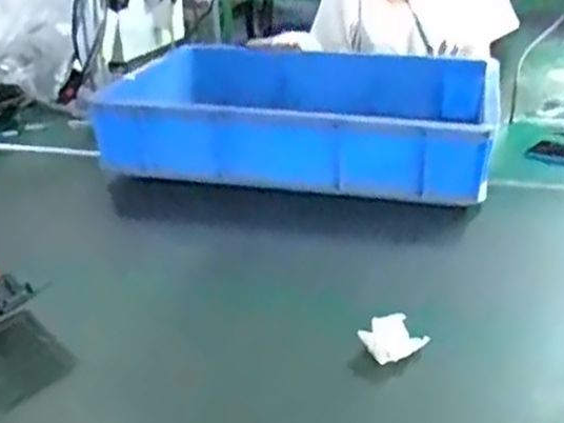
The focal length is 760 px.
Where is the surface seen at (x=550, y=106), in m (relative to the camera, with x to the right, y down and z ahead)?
(0.535, -0.208, 1.482)

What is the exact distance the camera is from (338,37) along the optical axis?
1653mm

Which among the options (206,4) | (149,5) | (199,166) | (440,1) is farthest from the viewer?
(206,4)

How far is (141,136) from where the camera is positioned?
111.0 cm

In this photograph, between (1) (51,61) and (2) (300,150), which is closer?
(2) (300,150)

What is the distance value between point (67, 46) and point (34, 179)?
13.84 inches

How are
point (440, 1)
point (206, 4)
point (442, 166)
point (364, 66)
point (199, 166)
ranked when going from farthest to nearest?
point (206, 4) > point (440, 1) > point (364, 66) > point (199, 166) > point (442, 166)

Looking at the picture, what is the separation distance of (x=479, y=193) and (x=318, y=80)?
1.651ft

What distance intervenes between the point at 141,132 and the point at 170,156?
55 millimetres

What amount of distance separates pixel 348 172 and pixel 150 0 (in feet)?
3.130

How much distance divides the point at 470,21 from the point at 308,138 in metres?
0.790

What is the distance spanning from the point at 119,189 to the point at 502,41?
98.8cm

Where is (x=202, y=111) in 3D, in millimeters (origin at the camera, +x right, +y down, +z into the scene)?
(-112, -142, 1075)

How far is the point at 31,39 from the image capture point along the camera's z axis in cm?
149.3

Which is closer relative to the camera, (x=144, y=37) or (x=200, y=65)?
(x=200, y=65)

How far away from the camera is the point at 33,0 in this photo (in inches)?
57.82

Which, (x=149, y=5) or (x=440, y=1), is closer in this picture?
(x=440, y=1)

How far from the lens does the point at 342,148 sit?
1043 mm

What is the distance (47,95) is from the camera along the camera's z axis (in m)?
1.522

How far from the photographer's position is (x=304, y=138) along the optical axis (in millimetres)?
1062

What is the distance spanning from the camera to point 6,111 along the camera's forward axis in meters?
1.487

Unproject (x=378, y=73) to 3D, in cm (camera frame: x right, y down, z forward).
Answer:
(18.4, -26.4, 143.3)

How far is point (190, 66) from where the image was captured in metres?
1.447
